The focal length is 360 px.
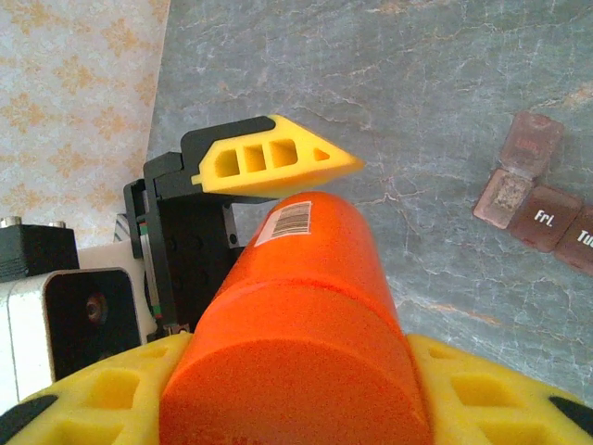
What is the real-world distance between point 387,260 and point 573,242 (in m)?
0.144

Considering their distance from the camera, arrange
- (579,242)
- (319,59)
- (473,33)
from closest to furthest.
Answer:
(579,242) → (473,33) → (319,59)

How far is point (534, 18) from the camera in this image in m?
0.245

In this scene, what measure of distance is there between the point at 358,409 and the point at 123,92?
0.693 m

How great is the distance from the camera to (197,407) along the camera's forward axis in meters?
0.065

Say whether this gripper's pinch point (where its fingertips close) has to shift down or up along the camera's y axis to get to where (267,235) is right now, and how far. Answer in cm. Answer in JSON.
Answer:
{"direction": "up", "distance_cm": 3.0}

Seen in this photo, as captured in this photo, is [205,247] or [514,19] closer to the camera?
[205,247]

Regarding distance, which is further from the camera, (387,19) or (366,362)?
(387,19)

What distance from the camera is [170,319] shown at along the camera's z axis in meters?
0.155

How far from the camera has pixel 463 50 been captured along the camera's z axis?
0.276m

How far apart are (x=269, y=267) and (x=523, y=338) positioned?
0.852 feet

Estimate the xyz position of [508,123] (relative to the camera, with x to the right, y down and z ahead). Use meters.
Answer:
(0.151, -0.069, 0.261)

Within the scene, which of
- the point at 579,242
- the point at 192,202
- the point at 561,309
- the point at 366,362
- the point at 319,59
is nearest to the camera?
the point at 366,362

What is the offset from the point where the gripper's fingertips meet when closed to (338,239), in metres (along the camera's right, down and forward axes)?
(0.011, -0.029, 0.011)

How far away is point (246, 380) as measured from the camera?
0.063 meters

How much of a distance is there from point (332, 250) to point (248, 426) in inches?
1.81

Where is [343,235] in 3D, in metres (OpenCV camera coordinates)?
(0.013, 0.005, 0.109)

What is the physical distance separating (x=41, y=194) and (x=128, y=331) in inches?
24.46

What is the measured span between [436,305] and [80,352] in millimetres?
275

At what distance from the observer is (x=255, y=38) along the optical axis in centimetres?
42.3

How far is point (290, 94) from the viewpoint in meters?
0.396

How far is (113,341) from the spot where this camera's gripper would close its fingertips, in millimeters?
63

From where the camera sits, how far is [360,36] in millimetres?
333

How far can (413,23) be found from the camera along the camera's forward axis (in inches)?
11.80

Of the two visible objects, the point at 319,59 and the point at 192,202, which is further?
the point at 319,59

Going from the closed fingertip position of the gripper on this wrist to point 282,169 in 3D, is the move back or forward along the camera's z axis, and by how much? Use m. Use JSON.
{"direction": "forward", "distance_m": 0.047}

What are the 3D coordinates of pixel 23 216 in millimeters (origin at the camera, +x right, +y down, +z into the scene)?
(-465, -5, 603)
